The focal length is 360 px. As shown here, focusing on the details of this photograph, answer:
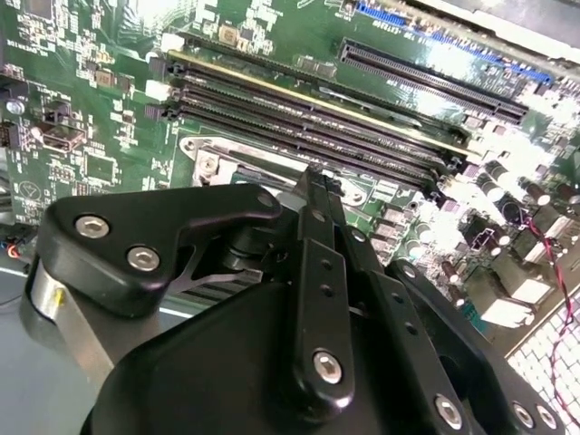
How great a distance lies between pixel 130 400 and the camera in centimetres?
5.1

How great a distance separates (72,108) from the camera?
0.585 ft

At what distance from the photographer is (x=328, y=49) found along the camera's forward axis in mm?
159

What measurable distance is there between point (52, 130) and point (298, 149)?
0.403ft

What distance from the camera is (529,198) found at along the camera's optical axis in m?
0.19

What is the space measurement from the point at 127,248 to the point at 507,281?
20.6 cm

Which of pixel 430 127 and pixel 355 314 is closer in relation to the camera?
pixel 355 314

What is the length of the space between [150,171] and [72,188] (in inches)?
1.95

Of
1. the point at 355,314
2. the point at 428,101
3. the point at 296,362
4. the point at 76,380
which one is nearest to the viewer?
the point at 296,362

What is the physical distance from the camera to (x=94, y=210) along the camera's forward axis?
76mm

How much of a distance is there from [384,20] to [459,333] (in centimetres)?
11.9

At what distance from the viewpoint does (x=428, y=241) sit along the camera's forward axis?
0.666 ft

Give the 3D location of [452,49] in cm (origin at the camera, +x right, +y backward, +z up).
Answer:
(7.2, -15.6, 7.3)

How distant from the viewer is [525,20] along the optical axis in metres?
0.09

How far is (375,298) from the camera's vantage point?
0.09 m

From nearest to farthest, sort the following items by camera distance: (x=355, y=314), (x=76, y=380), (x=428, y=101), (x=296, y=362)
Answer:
(x=296, y=362), (x=355, y=314), (x=428, y=101), (x=76, y=380)

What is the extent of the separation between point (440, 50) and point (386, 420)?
15.2cm

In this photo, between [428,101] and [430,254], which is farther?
[430,254]

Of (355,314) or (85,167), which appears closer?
(355,314)

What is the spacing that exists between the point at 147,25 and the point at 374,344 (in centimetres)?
15.8

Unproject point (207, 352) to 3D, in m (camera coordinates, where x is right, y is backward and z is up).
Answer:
(-0.014, -0.063, -0.024)

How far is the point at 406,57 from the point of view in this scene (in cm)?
15.9

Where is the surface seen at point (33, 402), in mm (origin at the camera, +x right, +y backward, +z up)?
(-127, -178, -94)
